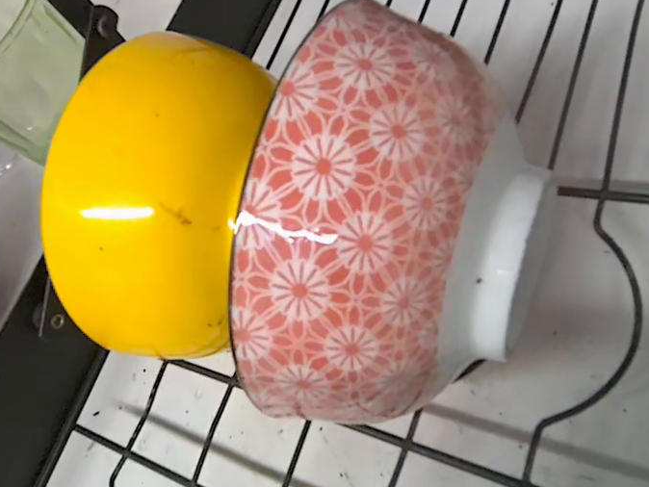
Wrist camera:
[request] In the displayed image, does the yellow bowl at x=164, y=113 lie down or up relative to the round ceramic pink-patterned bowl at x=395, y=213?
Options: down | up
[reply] up
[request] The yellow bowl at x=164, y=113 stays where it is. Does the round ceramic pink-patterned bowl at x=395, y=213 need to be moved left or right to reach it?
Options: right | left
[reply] left
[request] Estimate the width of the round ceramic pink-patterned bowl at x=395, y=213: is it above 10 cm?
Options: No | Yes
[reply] No
